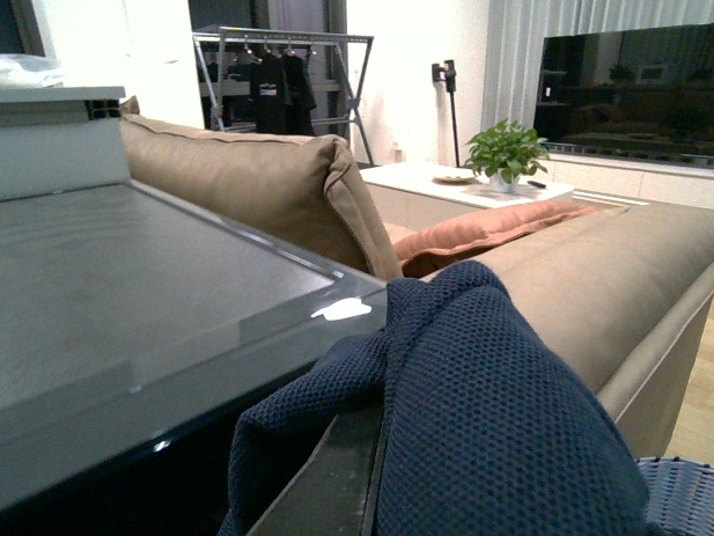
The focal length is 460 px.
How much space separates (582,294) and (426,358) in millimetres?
568

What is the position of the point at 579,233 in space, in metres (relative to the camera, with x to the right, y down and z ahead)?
(0.405, -0.063, 0.840)

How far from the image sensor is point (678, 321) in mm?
663

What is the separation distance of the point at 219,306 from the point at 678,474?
2.632ft

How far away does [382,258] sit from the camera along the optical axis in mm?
696

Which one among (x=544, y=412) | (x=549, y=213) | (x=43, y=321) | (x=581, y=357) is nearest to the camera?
(x=544, y=412)

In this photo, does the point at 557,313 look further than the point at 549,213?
No

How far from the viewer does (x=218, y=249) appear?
35.1 cm

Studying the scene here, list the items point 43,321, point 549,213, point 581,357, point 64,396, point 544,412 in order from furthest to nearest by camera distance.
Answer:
point 549,213, point 581,357, point 43,321, point 64,396, point 544,412

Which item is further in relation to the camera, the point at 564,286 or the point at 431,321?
the point at 564,286

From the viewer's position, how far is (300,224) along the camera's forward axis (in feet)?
2.121

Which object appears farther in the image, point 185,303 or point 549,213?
point 549,213

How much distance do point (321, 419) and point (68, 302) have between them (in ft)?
0.827

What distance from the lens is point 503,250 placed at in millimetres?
792

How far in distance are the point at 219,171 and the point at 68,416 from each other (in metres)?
0.613

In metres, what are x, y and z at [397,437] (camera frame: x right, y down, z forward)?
(0.006, 0.024, 0.065)

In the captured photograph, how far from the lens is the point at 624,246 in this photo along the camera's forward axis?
725 mm

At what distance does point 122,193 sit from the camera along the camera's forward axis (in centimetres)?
54.8

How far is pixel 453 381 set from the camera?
66 mm

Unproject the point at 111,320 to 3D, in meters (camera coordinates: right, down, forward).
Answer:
(-0.132, 0.028, 0.246)

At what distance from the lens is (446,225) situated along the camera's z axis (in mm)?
1117

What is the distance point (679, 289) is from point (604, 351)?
0.299 metres

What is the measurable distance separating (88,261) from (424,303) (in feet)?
1.095
